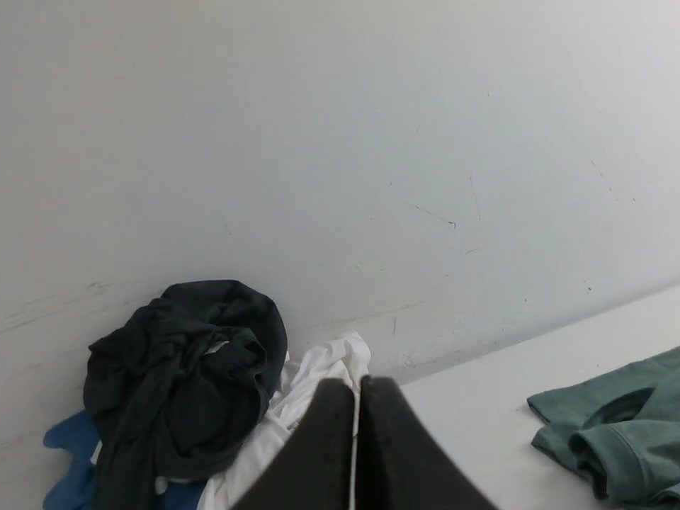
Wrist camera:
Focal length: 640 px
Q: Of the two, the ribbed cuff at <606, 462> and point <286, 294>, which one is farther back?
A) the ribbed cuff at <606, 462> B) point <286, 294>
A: B) point <286, 294>
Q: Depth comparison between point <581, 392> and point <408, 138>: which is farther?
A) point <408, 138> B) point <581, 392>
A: A) point <408, 138>
